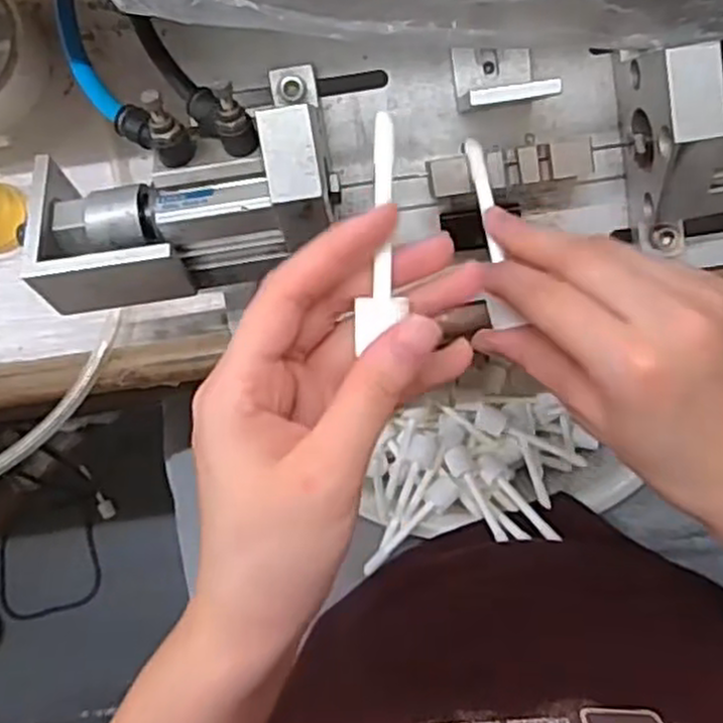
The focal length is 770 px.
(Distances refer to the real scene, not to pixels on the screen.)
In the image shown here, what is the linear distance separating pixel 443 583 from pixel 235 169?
0.935 feet

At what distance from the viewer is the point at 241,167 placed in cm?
29.7

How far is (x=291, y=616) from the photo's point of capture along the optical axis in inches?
9.79

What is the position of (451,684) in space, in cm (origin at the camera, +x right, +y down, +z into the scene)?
(5.0, 17.1, 44.4)

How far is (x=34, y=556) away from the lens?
113.9 cm

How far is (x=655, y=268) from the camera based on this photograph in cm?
26.4

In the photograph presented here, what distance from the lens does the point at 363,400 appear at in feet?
0.790

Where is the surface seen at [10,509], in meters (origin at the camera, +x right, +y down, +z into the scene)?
(-0.475, 0.190, 1.096)

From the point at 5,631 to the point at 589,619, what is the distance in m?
0.954

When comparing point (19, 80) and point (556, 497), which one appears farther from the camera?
point (556, 497)

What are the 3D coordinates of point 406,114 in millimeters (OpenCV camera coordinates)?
(22, -117, 342)

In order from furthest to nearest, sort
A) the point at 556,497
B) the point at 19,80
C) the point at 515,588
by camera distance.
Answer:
the point at 556,497
the point at 515,588
the point at 19,80

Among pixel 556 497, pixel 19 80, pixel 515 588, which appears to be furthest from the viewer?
pixel 556 497

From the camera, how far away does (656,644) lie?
408mm

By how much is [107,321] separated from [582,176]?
0.243 metres

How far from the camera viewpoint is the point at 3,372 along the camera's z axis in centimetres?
39.2

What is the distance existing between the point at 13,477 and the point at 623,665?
90.1 cm

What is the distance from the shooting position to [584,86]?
337 millimetres

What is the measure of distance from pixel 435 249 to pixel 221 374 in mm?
83

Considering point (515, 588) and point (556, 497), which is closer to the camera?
point (515, 588)

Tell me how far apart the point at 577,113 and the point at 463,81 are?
56mm

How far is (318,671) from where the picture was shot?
17.96 inches
